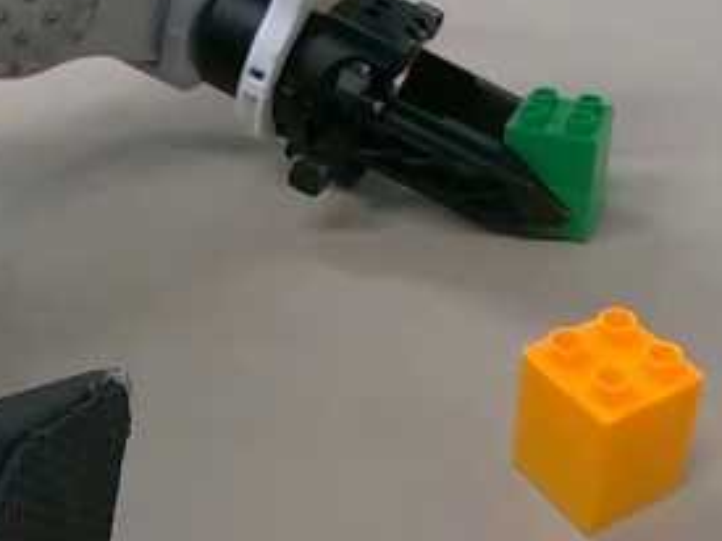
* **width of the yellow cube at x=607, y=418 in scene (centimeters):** 5
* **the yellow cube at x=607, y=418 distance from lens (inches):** 9
